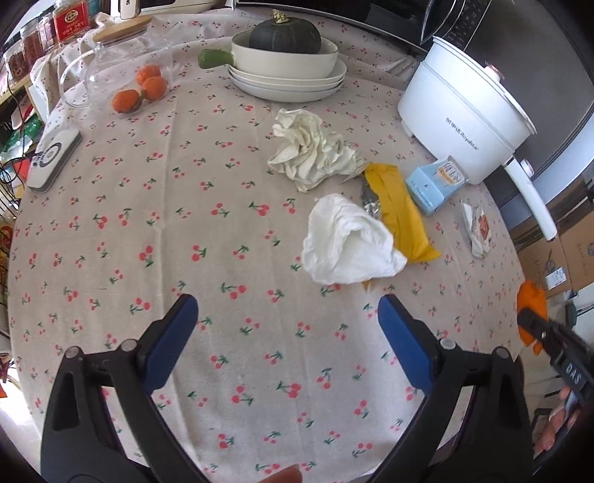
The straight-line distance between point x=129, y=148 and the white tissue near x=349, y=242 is 248 mm.
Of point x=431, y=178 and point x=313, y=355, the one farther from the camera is point x=431, y=178.
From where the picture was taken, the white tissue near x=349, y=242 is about 170 mm away.
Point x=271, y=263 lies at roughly 180 mm from the camera.
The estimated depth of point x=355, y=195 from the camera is 216 mm.
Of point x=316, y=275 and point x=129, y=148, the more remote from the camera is point x=129, y=148.
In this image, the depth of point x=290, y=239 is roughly 192 mm.
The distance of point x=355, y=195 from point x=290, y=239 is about 81 mm.
